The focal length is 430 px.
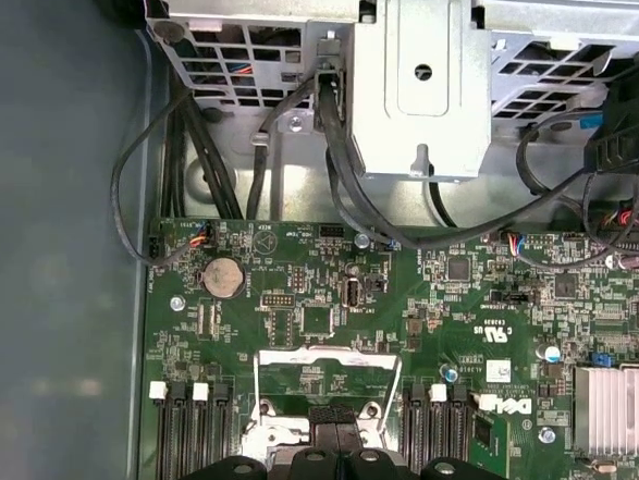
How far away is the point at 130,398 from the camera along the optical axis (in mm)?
208

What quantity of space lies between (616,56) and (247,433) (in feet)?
0.756

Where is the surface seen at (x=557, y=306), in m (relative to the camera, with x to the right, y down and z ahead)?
(0.127, 0.035, 0.231)

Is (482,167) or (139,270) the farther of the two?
(482,167)

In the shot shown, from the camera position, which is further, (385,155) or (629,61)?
(629,61)

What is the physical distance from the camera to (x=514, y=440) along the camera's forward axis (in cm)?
22.5

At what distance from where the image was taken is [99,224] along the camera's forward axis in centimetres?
17.2

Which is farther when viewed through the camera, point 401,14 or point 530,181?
point 530,181

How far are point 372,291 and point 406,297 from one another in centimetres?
1.9

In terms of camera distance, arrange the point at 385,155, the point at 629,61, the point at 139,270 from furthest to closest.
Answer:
1. the point at 139,270
2. the point at 629,61
3. the point at 385,155

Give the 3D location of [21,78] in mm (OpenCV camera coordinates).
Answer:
(-84, -45, 119)

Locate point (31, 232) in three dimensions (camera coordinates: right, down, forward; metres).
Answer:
(-0.086, -0.002, 0.126)

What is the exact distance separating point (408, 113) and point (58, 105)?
0.382 feet

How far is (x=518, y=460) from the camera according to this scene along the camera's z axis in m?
0.224

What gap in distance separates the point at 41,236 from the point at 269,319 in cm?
11.7

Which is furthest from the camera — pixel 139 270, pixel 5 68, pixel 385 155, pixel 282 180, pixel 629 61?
pixel 282 180

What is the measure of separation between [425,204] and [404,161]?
10.1 centimetres

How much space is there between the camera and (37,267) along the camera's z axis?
0.425 feet

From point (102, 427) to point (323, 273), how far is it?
12.2 cm

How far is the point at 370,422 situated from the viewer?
21.4 centimetres

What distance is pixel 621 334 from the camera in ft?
0.761

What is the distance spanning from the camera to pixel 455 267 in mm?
229

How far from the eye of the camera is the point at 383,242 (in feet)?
0.697
